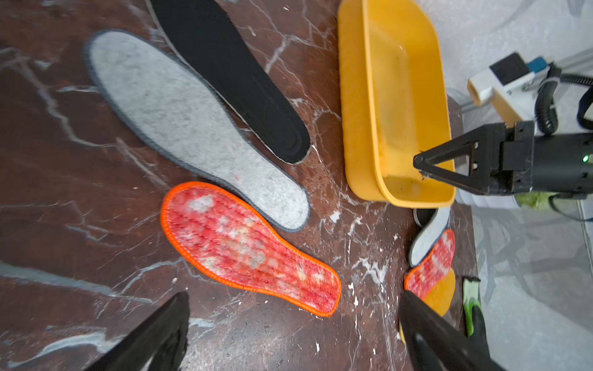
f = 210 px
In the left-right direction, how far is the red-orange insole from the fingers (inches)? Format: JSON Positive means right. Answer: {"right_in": -1.9}
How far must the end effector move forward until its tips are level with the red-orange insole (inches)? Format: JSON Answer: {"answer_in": 4.3}
